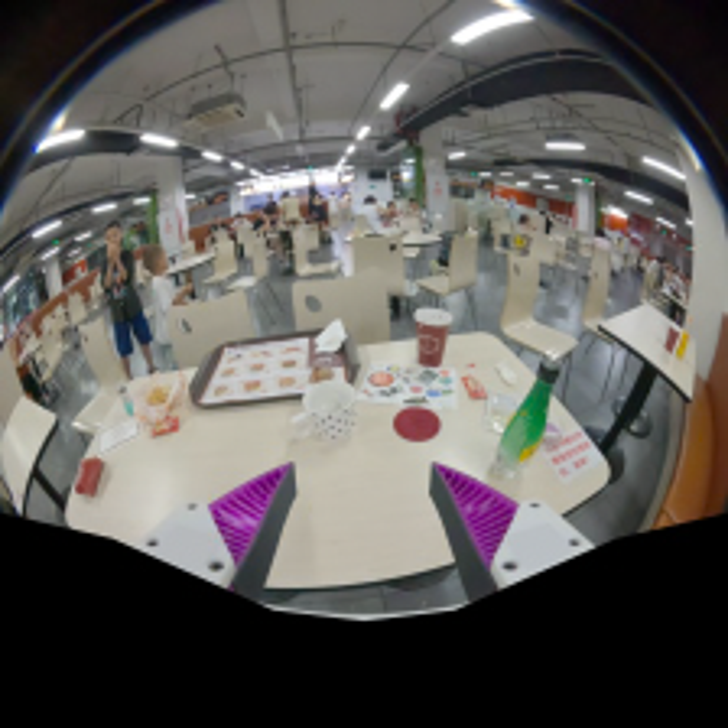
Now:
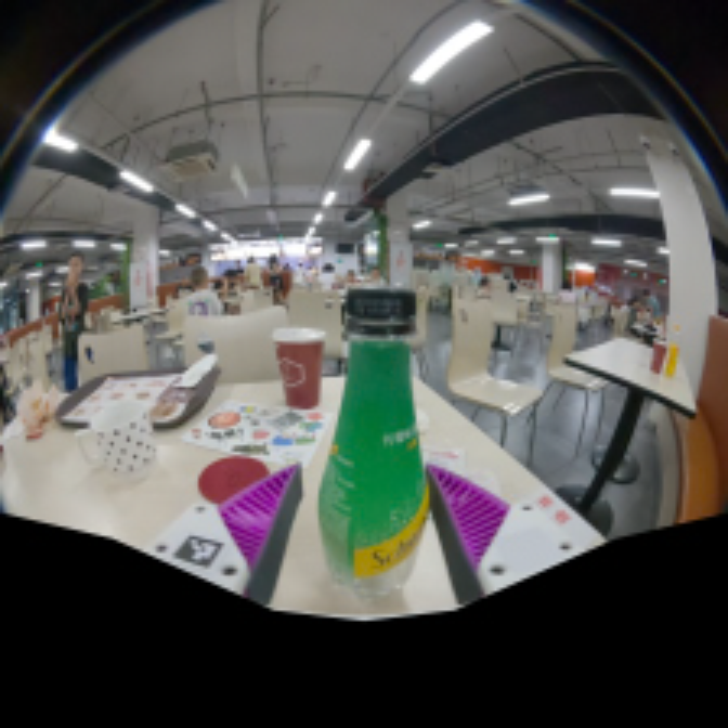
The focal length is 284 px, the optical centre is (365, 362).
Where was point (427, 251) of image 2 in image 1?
[461, 179]
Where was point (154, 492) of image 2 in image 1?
[366, 444]
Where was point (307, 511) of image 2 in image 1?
[469, 438]
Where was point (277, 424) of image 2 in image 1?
[422, 379]
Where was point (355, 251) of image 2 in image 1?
[388, 177]
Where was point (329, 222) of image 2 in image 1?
[361, 151]
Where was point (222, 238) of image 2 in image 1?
[250, 175]
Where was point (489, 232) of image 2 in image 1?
[524, 166]
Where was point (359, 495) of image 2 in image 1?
[534, 429]
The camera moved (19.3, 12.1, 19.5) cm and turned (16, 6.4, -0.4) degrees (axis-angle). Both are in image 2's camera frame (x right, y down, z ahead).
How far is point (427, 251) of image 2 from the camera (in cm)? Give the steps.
Match in image 1: (461, 179)
Lens distortion: too large to triangulate
Depth by eye ≈ 774.9 cm
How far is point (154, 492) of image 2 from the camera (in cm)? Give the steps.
Match in image 1: (366, 444)
Lens distortion: too large to triangulate
Depth by eye ≈ 23.1 cm
